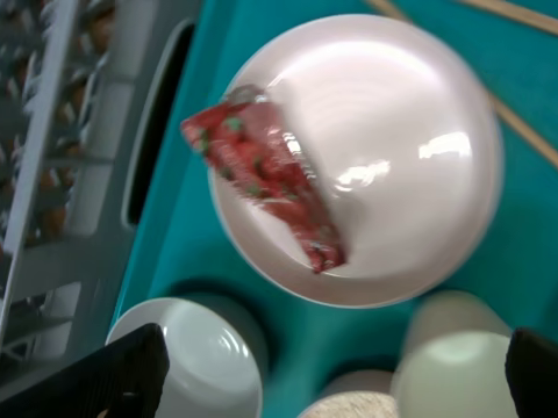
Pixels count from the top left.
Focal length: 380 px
(1) To aim at the bowl at pixel column 378, row 93, where should the TCP go, across and up or down, in inches? Just the number. Positive means right and down.
Solution: [+1.1, -1.5]
(2) Up or down, and how much, to bring the fingers in line with the red wrapper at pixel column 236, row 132 in the wrist camera picture, in inches? Just the number. Use signs: + is down.
Solution: -0.6
(3) hmm, the red wrapper... left of my hand or right?
Solution: left
